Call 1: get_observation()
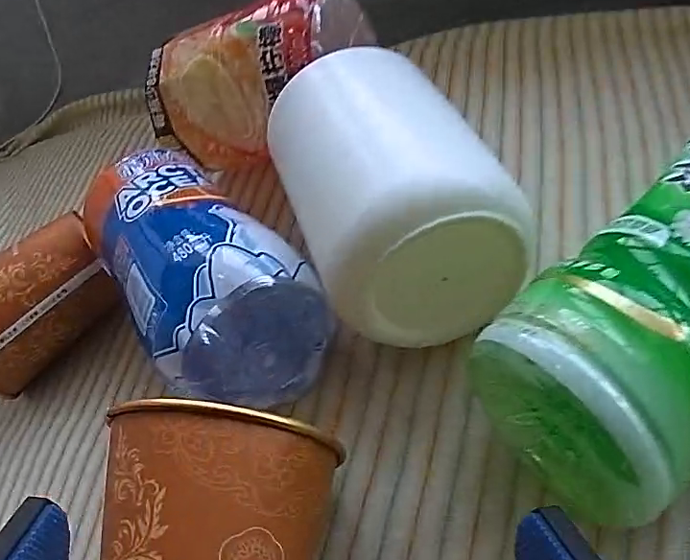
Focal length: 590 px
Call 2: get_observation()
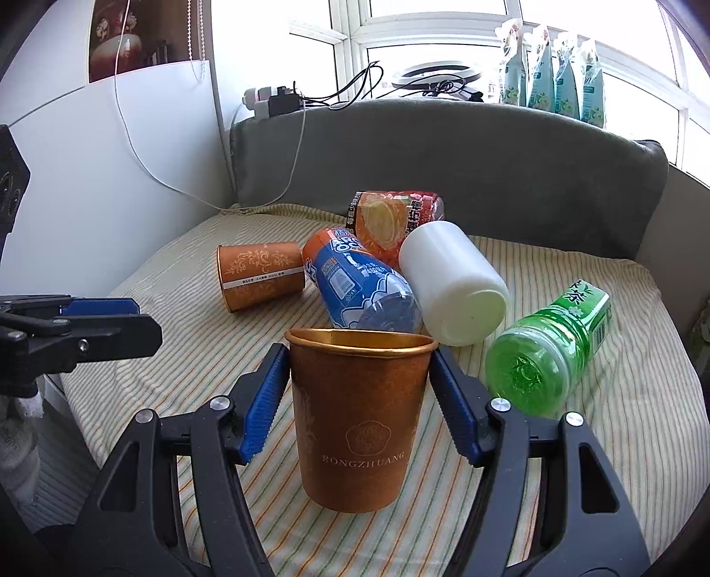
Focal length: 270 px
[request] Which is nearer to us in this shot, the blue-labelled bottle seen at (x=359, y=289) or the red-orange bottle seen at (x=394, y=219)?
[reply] the blue-labelled bottle
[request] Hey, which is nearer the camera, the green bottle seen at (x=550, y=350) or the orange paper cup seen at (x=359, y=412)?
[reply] the orange paper cup
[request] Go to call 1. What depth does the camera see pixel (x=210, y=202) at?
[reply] 222 millimetres
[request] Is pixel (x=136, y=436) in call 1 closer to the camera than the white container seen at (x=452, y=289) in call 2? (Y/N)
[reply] Y
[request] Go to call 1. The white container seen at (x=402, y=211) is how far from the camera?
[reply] 163 millimetres
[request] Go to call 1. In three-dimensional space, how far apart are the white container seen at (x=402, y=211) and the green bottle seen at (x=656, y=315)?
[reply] 74 millimetres
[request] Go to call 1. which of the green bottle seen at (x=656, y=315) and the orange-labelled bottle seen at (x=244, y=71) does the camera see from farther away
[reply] the orange-labelled bottle
